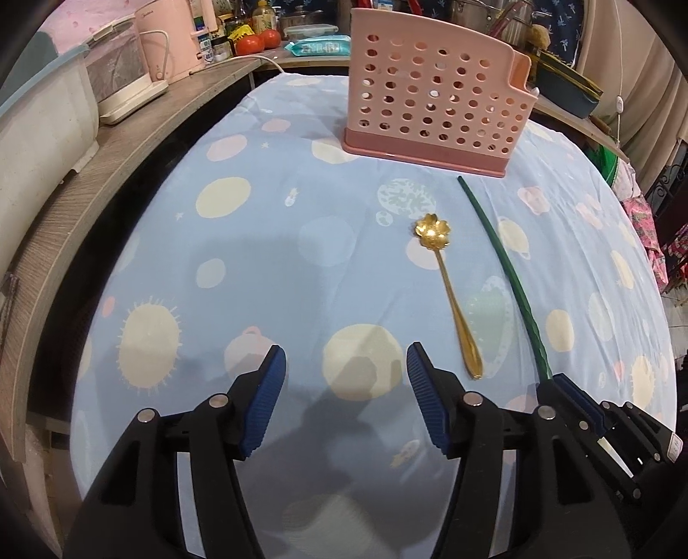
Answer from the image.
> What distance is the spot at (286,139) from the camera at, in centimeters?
25.0 centimeters.
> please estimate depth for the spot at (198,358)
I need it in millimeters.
141 millimeters.
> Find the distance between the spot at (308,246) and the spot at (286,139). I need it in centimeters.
14.8 centimeters.
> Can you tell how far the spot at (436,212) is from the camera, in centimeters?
20.5 centimeters.
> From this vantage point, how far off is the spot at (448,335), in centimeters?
15.4 centimeters.
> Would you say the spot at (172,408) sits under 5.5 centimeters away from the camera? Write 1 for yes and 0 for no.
0
